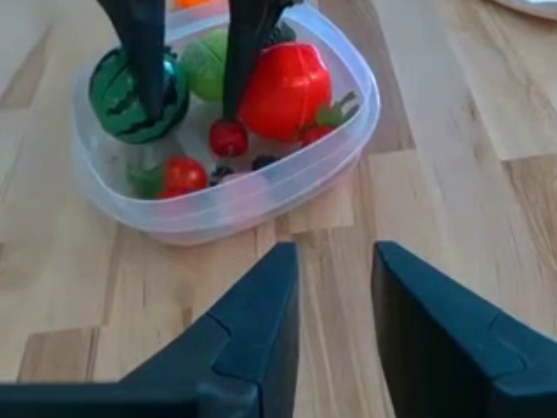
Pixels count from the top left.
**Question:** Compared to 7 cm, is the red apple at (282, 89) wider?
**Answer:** No

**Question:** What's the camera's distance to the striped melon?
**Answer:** Approximately 30.7 cm

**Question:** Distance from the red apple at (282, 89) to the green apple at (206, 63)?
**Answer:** Approximately 5.5 cm

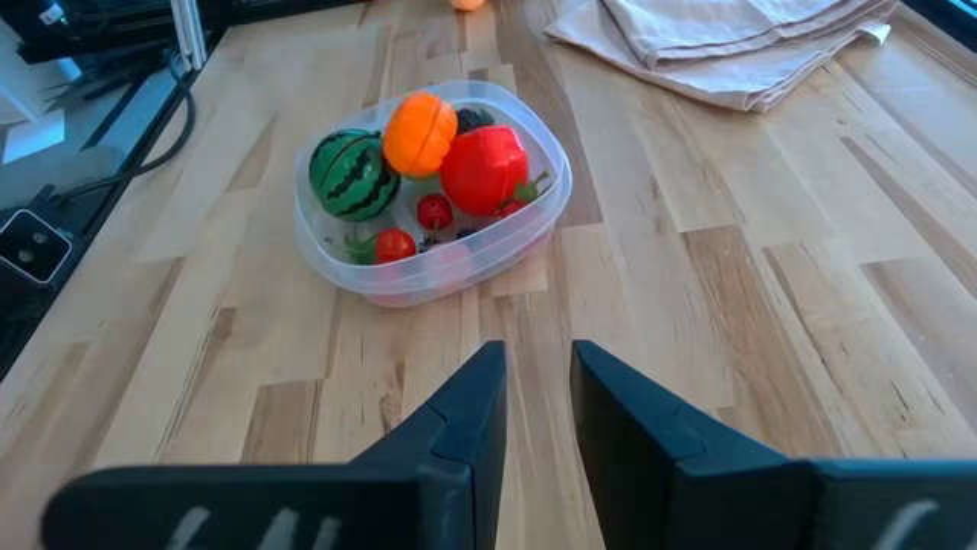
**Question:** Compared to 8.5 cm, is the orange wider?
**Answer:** No

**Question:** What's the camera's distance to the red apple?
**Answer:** Approximately 29.4 cm

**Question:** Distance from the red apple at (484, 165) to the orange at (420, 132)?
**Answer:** Approximately 4.3 cm

